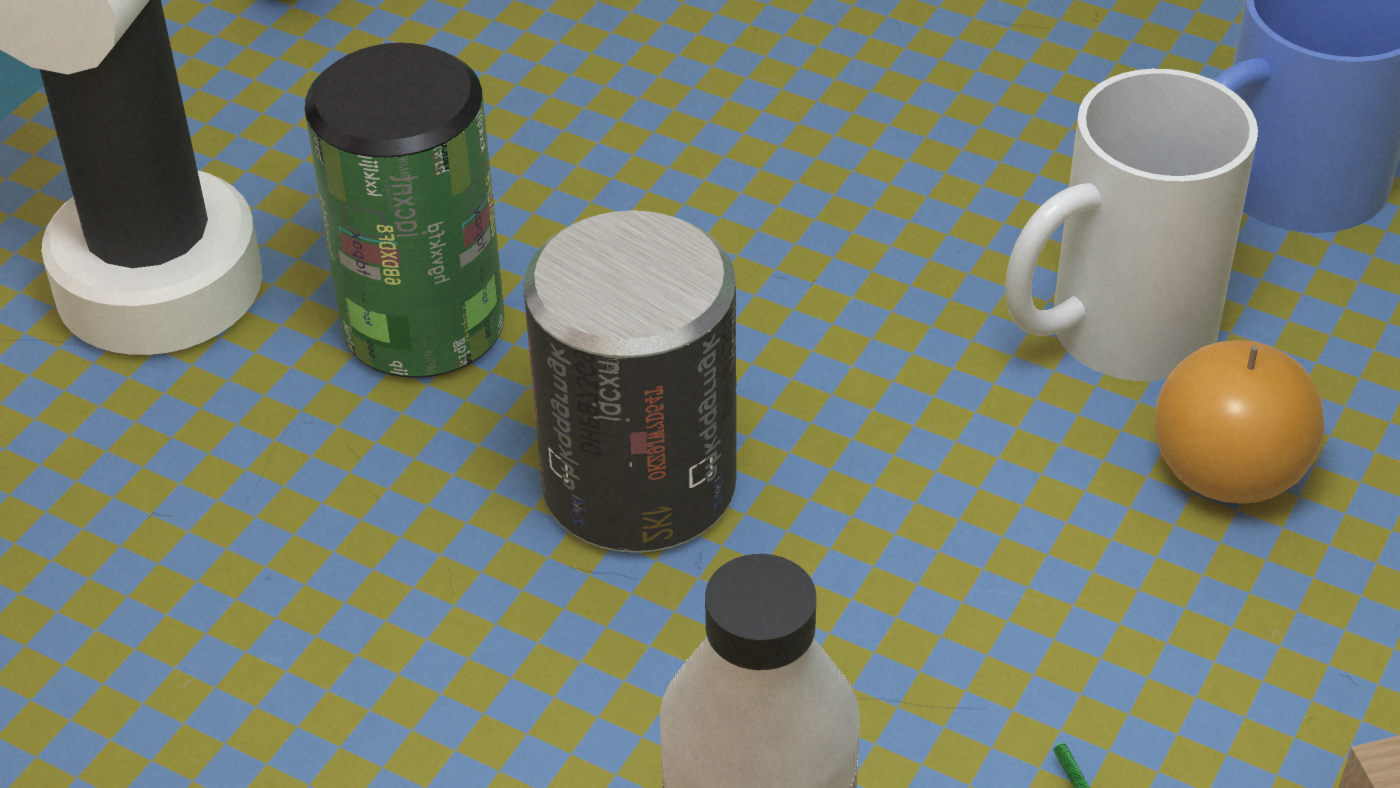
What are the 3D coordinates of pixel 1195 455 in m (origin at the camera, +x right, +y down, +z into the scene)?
(0.181, 0.022, 0.862)

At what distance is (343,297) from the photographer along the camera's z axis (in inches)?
36.44

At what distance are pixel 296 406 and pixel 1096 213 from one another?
320 millimetres

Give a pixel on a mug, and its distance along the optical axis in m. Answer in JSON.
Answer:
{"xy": [1142, 224], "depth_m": 0.880}

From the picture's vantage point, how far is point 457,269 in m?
0.91

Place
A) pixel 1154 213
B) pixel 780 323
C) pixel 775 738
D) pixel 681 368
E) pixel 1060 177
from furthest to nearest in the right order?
pixel 1060 177 → pixel 780 323 → pixel 1154 213 → pixel 681 368 → pixel 775 738

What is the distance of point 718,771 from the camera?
653 mm

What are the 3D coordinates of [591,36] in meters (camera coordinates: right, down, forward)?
(-0.050, -0.166, 1.100)

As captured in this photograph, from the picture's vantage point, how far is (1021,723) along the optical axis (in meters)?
0.82

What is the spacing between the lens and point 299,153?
3.422 ft

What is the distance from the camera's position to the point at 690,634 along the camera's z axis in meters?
0.85

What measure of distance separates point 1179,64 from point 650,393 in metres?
0.39

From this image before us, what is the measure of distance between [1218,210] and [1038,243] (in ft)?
0.22

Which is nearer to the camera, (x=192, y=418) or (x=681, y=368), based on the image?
(x=681, y=368)

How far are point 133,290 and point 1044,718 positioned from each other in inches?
15.39

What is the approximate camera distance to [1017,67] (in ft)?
3.54

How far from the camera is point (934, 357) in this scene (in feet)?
3.11

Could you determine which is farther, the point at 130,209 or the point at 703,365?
the point at 130,209
